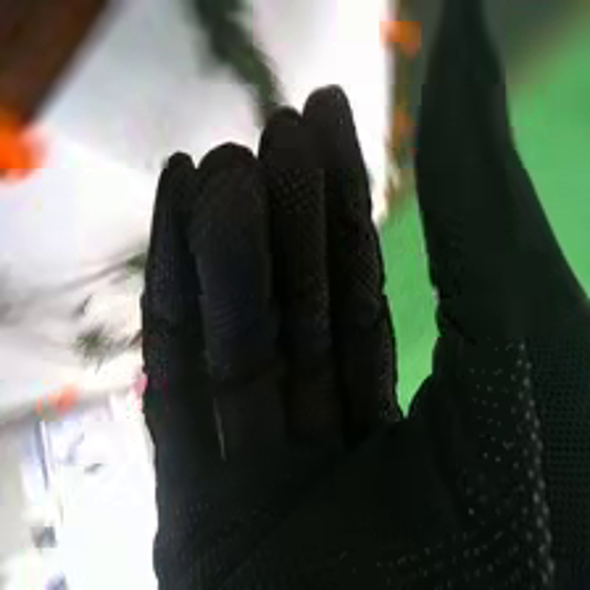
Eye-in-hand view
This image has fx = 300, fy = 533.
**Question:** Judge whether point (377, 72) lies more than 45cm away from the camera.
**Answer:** no

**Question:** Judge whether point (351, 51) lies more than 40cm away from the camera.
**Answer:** no

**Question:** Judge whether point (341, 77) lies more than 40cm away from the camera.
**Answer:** no

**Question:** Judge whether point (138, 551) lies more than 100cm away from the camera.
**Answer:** yes

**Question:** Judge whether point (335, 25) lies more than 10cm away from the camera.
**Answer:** yes

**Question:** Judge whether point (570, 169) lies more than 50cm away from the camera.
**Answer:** yes

